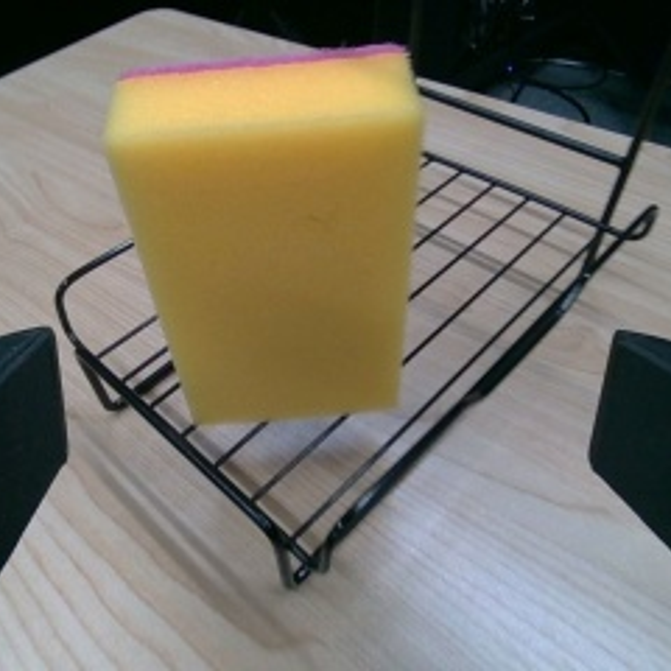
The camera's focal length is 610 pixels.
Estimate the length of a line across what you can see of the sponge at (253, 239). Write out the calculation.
Physical size ≈ 6.5 cm
Opposite edges: (141, 251), (408, 224)
Size in pixels = √((408 - 141)² + (251 - 224)²) = 268 px
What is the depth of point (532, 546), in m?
0.204
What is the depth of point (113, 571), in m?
0.212
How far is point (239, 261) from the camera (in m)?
0.152
